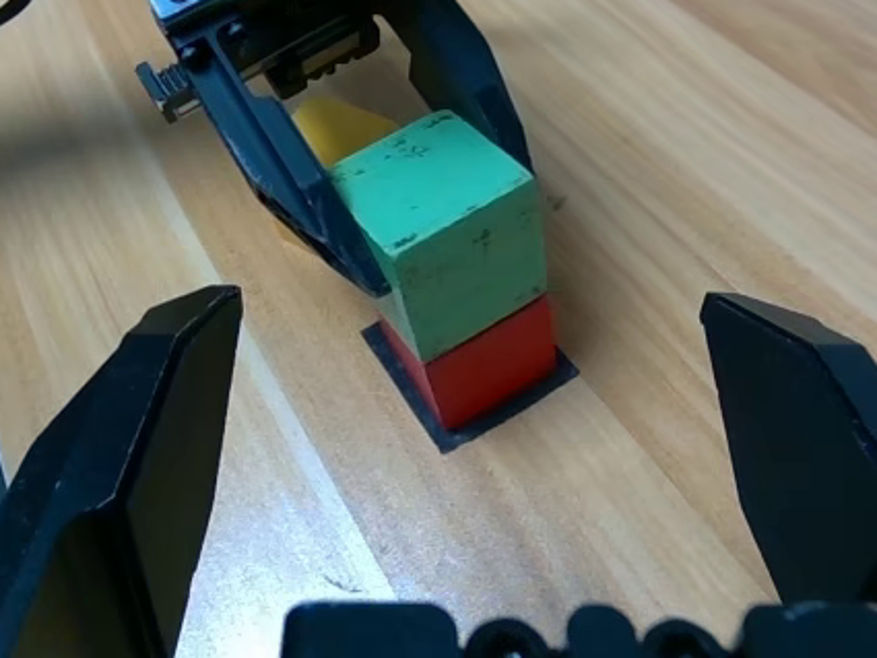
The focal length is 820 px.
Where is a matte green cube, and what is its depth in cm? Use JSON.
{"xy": [444, 205], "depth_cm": 20.0}
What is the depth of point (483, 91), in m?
0.218
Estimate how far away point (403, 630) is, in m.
0.061
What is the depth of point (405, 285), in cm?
20.1
